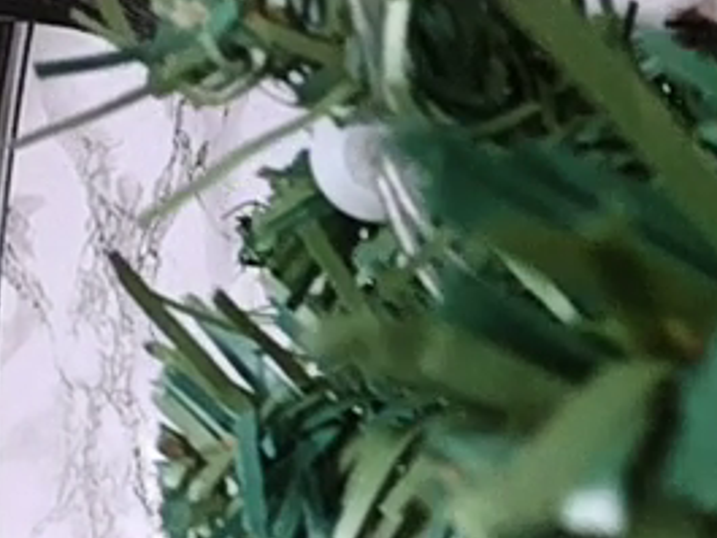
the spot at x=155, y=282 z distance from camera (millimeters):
409
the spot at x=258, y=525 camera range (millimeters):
83
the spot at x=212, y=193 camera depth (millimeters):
425
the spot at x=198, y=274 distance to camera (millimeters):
405
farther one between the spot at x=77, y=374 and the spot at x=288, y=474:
spot at x=77, y=374
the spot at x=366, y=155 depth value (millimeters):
90
